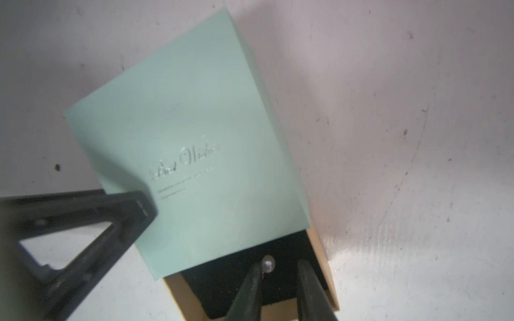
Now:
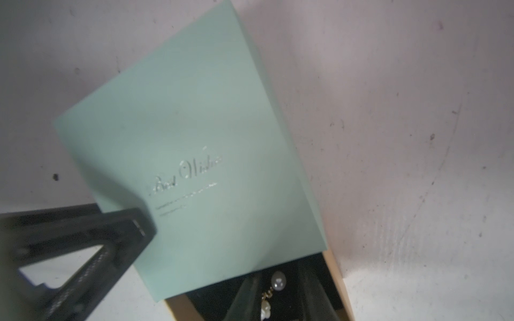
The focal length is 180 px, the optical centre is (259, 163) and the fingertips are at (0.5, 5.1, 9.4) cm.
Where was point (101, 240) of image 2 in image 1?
[109, 217]
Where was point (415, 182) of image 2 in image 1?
[391, 172]
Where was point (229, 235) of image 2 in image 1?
[224, 216]
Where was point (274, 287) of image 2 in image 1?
[264, 270]
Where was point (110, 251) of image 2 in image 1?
[116, 228]
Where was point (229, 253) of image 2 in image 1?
[224, 232]
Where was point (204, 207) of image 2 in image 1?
[201, 191]
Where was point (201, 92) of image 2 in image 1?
[200, 87]
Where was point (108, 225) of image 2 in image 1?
[115, 203]
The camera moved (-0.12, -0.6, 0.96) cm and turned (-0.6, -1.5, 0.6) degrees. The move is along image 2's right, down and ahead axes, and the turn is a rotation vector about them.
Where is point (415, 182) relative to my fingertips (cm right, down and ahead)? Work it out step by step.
Match in image 1: (391, 172)
Lens distortion: small
Corrected for the turn = (391, 172) rotated by (0.6, 1.5, -0.6) degrees = (398, 169)
Disparity in x = 398 − 415 = -17 px
Pixels from centre = 398 − 259 = 139 px
Depth = (focal length × move right − pixels from centre × move ahead) ÷ disparity = (180 × (-0.12) − 139 × 0.96) ÷ (-17) = (-21.6 − 133.44) ÷ (-17) = -155.04 ÷ (-17) = 9.1 cm
Right of the camera = (x − centre x) × depth ÷ focal length = (415 − 259) × 9.1 ÷ 180 = 7.9 cm
Down from the camera = (y − centre y) × depth ÷ focal length = (182 − 163) × 9.1 ÷ 180 = 1.0 cm
From the fingertips = (right, down, depth) − fingertips = (7.9, 1.0, 9.1) − (0.5, 5.1, 9.4) = (7.4, -4.1, -0.3) cm
Would closing now pinch that exact spot? no
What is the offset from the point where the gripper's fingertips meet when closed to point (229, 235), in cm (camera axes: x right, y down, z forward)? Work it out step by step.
Match in image 1: (224, 216)
Lens distortion: small
Corrected for the turn = (224, 216) rotated by (0.6, 1.5, -0.6) degrees = (230, 214)
Disparity in y = 214 − 235 = -21 px
Pixels from centre = 214 − 163 = 51 px
Depth = (focal length × move down − pixels from centre × move ahead) ÷ disparity = (180 × (-0.6) − 51 × 0.96) ÷ (-21) = (-108 − 48.96) ÷ (-21) = -156.96 ÷ (-21) = 7.5 cm
Right of the camera ≈ -1.3 cm
Down from the camera ≈ 2.8 cm
From the fingertips = (right, down, depth) − fingertips = (-1.3, 2.8, 7.5) − (0.5, 5.1, 9.4) = (-1.8, -2.3, -1.9) cm
Would closing now pinch that exact spot? no
